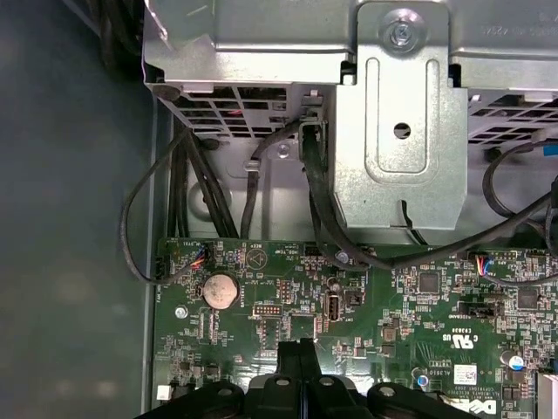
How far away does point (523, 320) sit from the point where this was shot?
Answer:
Point (523, 320) sits about 20.1 cm away.
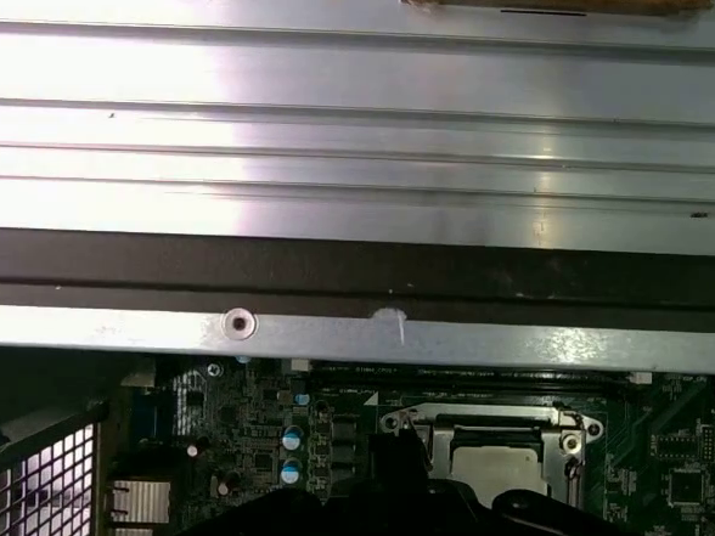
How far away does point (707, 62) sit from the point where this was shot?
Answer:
Point (707, 62) sits about 24.7 cm away.
